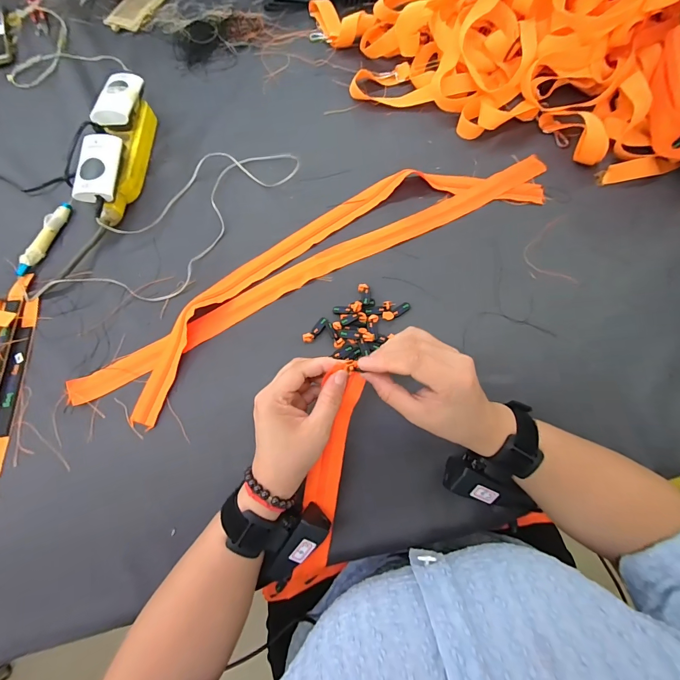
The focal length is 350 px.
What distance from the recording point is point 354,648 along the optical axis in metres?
0.249

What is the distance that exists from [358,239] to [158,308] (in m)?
0.282

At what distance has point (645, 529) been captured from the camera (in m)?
0.307

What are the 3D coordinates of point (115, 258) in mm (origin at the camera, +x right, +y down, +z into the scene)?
(-312, -114, 484)

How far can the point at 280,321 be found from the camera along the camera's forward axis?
444 millimetres

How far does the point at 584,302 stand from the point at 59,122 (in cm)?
82.8

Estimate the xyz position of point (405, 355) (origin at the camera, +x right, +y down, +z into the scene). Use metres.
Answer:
(0.052, 0.013, 0.278)

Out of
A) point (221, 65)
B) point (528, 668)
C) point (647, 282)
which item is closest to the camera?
point (528, 668)

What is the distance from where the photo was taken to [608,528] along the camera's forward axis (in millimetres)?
317

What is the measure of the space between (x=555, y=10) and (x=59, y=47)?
80.0 cm

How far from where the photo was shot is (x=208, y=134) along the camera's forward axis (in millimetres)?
554

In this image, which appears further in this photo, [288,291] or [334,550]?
[288,291]

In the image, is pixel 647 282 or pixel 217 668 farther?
pixel 647 282

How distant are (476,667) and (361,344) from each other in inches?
11.51

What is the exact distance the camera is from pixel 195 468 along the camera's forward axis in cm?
39.1

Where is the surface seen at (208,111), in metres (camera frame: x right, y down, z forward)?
(-0.213, -0.369, 0.563)

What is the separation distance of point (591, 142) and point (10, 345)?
802mm

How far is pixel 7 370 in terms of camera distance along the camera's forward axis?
0.435 m

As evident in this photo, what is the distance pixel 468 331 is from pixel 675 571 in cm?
27.2

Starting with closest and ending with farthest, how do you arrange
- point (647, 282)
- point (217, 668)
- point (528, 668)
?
point (528, 668) → point (217, 668) → point (647, 282)

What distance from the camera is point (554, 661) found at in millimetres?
221

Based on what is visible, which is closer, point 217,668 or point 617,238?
point 217,668

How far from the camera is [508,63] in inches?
20.41
